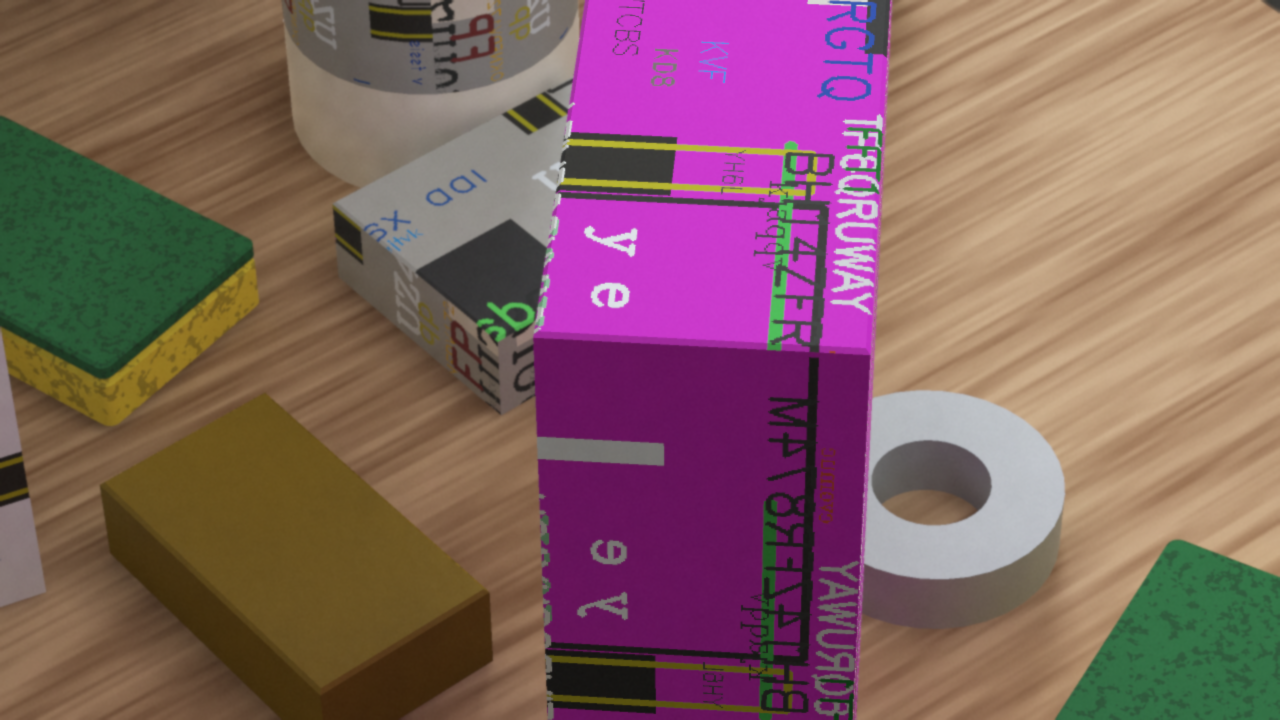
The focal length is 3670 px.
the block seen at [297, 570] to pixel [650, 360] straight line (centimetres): 35.1
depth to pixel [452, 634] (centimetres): 93.4
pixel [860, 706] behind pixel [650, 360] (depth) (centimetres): 33.7
